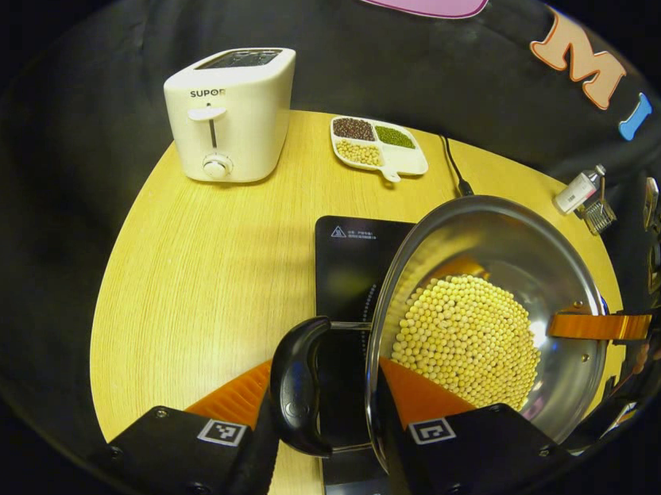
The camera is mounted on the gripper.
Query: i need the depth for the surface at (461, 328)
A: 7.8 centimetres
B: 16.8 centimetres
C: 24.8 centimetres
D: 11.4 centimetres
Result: B
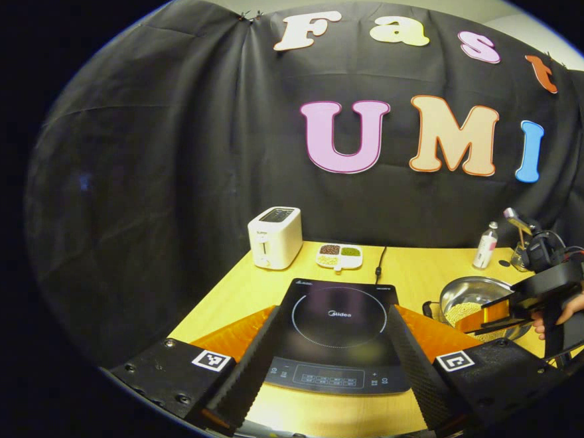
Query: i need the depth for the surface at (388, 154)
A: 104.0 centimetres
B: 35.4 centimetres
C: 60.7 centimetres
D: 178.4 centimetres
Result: C
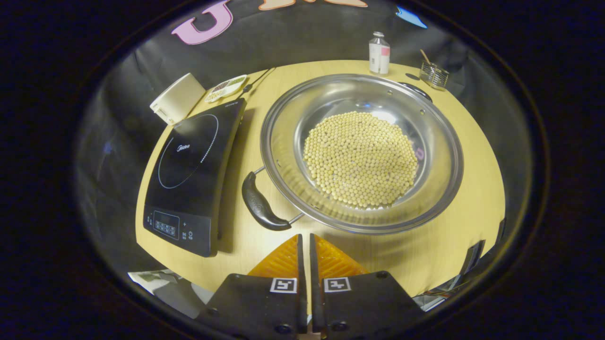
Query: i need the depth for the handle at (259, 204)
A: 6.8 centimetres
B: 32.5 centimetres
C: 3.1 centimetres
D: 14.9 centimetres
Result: D
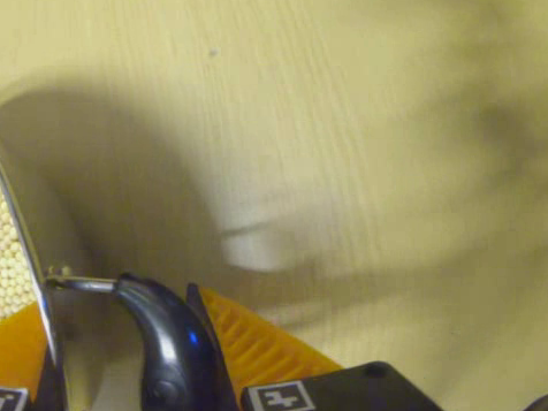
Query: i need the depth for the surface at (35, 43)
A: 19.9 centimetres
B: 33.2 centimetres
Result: A
